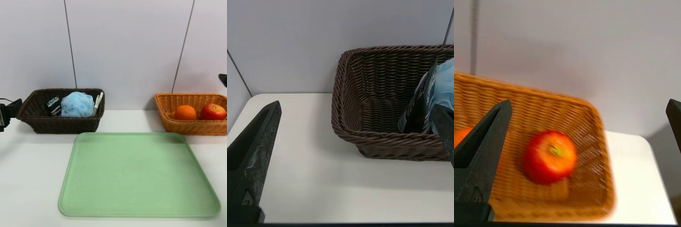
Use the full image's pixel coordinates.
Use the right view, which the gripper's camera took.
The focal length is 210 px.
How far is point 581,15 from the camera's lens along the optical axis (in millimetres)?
243

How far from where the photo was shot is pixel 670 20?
258mm

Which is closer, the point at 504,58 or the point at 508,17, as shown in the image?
the point at 508,17

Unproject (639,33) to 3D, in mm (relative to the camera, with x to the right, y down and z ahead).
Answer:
(95, -106, 270)

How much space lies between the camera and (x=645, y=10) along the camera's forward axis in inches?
9.61

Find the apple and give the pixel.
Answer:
(550, 156)

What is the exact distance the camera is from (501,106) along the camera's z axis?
0.111 meters

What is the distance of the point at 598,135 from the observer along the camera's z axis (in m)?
0.331

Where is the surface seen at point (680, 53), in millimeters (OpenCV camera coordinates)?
(171, -90, 304)

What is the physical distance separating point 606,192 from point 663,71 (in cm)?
21.3

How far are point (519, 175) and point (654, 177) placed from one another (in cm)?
28.5

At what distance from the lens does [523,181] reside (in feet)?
1.058

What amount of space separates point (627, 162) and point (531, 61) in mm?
288

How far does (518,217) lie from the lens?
0.714 feet

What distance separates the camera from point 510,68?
0.302 metres

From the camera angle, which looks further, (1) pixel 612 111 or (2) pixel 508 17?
(1) pixel 612 111

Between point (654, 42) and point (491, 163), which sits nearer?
point (491, 163)

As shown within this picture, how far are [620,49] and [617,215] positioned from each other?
0.277 m
